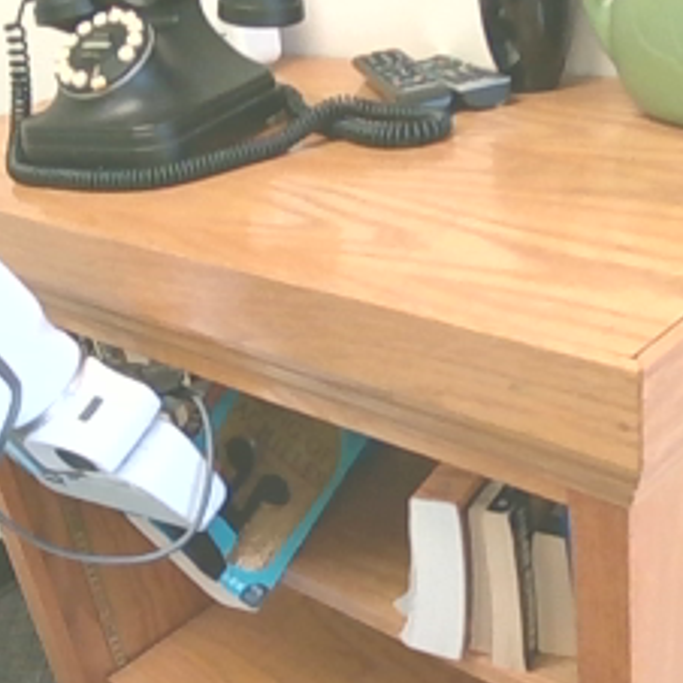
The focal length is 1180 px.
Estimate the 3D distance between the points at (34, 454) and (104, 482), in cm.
6.4
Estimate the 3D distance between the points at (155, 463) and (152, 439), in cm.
1.7
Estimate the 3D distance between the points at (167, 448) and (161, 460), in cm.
0.9
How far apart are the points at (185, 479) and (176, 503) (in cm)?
1.7
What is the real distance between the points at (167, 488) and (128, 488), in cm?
5.0
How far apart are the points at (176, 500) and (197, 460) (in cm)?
3.1
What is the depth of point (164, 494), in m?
0.79
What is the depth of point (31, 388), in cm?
76.7
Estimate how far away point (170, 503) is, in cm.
79.0
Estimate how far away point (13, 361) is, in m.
0.75
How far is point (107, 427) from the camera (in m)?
0.77
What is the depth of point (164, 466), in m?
0.79
